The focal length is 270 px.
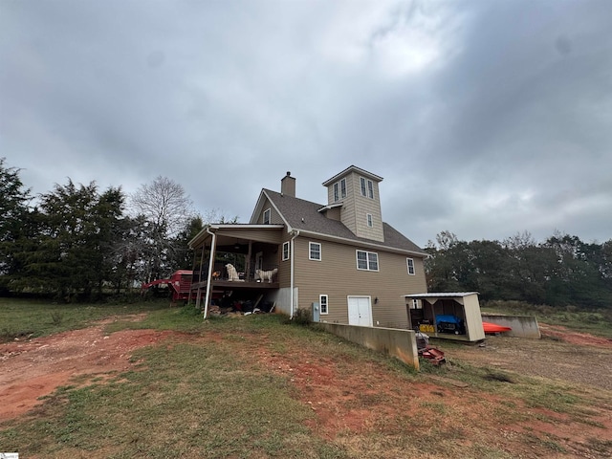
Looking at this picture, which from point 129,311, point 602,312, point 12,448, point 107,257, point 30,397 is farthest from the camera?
point 602,312

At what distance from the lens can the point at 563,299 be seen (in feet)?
116

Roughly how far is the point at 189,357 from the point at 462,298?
12.3 meters

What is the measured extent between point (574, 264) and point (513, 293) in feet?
33.8

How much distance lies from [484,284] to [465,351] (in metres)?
32.8

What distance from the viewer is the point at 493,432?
13.0 ft

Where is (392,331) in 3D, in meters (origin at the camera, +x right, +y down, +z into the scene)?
(2.61, 3.07, 8.02)

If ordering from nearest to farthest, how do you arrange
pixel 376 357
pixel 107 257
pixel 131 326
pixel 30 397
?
pixel 30 397, pixel 376 357, pixel 131 326, pixel 107 257

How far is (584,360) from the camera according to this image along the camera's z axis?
32.7 ft

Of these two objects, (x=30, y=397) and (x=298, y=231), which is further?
(x=298, y=231)

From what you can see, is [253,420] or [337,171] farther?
[337,171]

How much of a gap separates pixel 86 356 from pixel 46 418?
3.96 meters

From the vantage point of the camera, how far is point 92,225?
19922 millimetres

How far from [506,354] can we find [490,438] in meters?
9.43

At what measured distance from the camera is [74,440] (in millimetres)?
3174

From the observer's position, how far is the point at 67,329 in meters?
10.2

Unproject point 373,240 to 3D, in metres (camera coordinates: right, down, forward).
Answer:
(4.21, 0.69, 16.61)

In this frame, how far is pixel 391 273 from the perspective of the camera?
1702 centimetres

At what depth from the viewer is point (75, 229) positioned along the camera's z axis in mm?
19953

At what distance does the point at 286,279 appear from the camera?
1323cm

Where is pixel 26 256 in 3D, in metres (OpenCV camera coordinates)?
(-19.73, 1.92, 18.78)

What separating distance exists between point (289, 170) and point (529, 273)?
3871cm
